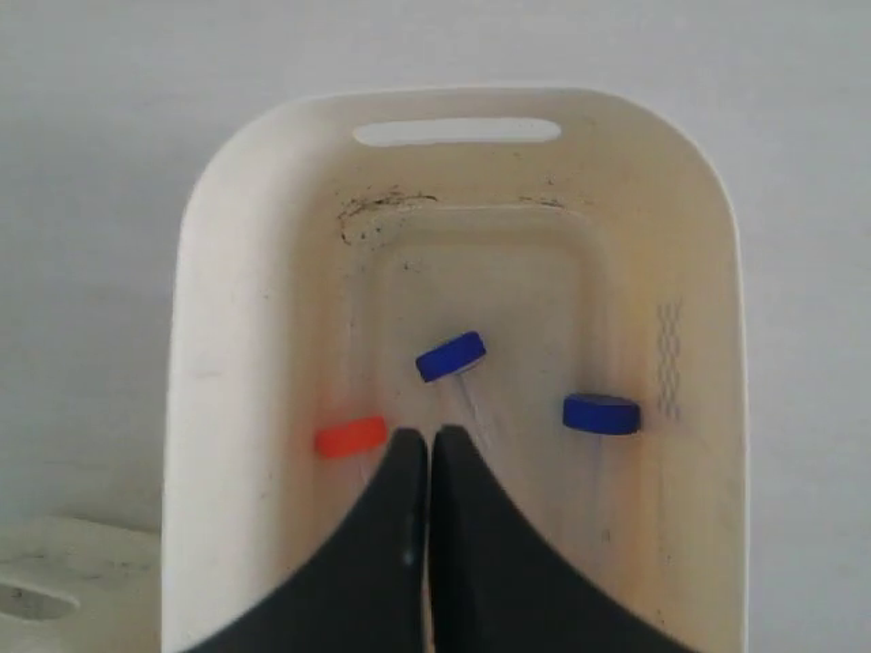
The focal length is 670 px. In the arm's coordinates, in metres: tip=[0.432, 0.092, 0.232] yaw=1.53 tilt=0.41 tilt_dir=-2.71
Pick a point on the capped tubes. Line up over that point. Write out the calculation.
Capped tubes: at (451, 357)
Going straight down, the gripper lands at: (509, 364)
Gap right in the image ~ -0.026 m
Gap up in the image ~ 0.006 m
Image right, in the arm's axes = (cos(yaw), sin(yaw)) = (cos(1.53), sin(1.53)) = (0.041, 0.999)
Image up, in the arm's axes = (-sin(yaw), cos(yaw)) = (-0.999, 0.041)
Move = gap right * image right + gap up * image up = -0.026 * (0.041, 0.999) + 0.006 * (-0.999, 0.041) = (-0.007, -0.026) m
Target = tip + move = (0.432, 0.092) + (-0.007, -0.026) = (0.425, 0.066) m
Distance to move = sqrt((-0.007)**2 + (-0.026)**2) = 0.027 m
Lined up to begin with (within 0.02 m)? 0.027 >= 0.02, so no
